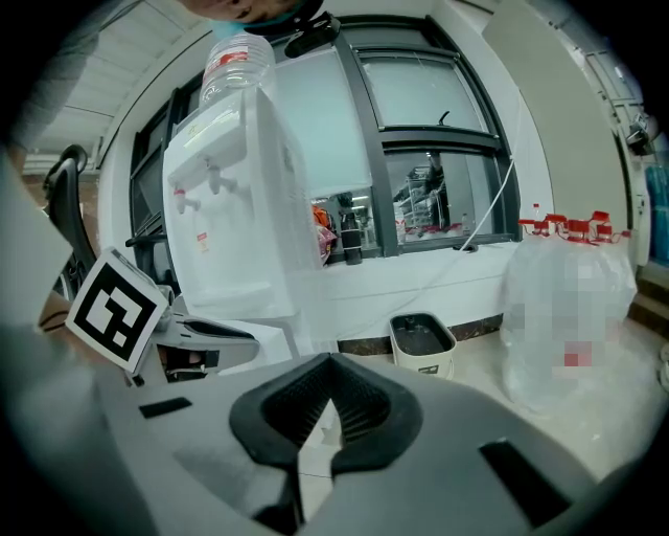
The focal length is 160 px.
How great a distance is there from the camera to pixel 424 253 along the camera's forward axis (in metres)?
0.723

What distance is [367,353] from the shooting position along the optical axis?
616 millimetres

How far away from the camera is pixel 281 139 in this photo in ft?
0.900

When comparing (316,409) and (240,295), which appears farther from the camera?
(240,295)

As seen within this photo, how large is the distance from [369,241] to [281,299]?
73.7cm

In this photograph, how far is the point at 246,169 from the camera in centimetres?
22.8

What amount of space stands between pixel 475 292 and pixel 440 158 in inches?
36.10

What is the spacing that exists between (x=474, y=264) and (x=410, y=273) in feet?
0.892

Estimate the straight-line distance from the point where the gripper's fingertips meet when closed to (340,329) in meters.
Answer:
0.527

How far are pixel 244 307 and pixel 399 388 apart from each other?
0.266m

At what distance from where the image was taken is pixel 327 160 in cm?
78.1

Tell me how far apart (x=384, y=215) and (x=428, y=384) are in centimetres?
76.9

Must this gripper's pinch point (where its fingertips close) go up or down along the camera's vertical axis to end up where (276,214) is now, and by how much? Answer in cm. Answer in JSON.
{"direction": "up", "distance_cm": 14.9}

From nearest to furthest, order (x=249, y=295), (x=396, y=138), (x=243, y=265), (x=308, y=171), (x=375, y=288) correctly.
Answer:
(x=249, y=295), (x=243, y=265), (x=375, y=288), (x=396, y=138), (x=308, y=171)

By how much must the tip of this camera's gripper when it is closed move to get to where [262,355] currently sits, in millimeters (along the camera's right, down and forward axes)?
(-89, 58, 82)

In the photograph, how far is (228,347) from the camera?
134 mm

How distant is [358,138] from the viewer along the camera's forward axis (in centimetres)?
72.8

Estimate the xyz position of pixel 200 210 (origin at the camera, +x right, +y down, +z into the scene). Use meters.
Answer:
(-0.284, -0.133, 0.261)

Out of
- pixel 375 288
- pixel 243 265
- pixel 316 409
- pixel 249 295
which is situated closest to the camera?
pixel 316 409

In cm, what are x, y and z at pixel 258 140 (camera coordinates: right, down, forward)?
(-11.9, -20.9, 19.0)

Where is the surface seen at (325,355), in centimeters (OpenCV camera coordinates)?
(-0.6, 5.6, 10.0)

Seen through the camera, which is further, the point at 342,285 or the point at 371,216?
the point at 371,216

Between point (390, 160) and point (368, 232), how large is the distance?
19.38 inches

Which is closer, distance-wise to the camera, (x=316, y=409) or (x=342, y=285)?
(x=316, y=409)

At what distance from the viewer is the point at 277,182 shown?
0.814ft

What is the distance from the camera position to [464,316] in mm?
526

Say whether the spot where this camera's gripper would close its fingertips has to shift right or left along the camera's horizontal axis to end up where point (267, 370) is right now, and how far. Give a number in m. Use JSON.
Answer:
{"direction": "left", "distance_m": 0.033}
